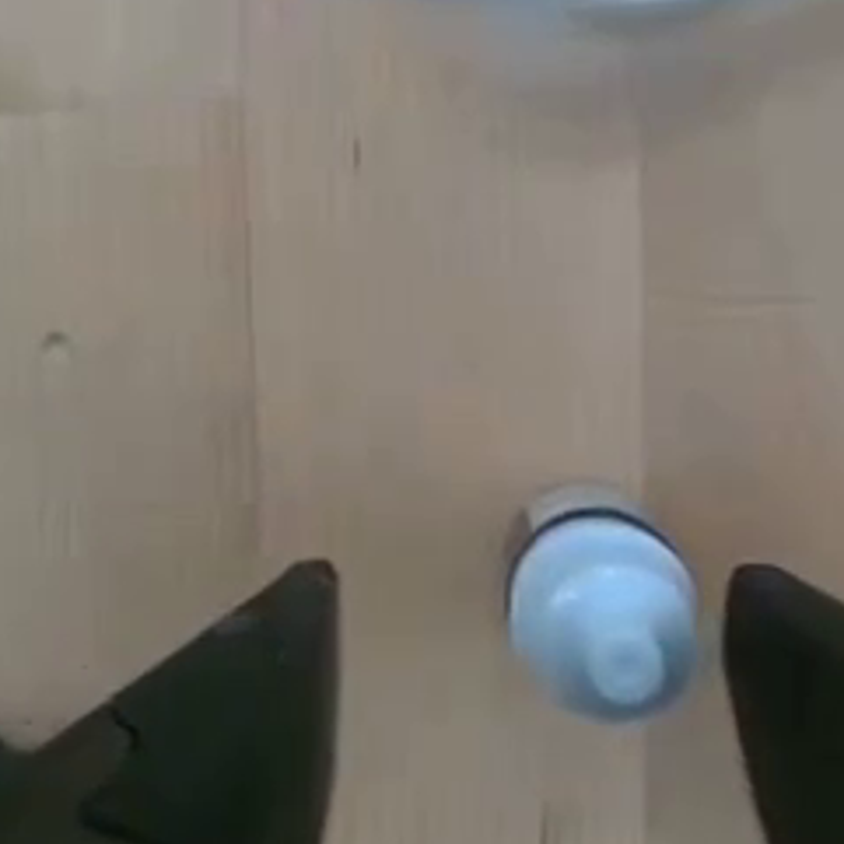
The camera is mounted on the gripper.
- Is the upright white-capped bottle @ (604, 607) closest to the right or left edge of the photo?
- right
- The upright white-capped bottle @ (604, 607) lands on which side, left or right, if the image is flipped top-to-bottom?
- right
